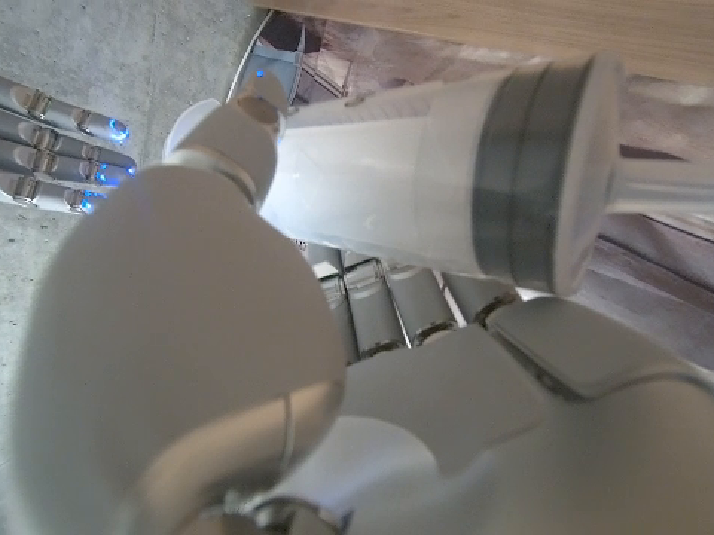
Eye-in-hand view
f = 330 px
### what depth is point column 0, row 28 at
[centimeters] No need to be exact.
I'd say 57 cm.

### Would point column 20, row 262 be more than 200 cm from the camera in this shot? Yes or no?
No.

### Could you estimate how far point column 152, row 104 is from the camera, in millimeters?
It's roughly 777 mm from the lens.

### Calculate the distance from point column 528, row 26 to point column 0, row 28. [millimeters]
approx 837 mm

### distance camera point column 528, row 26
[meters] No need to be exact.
0.41 m, roughly.

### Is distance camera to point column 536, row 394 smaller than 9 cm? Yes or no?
Yes.

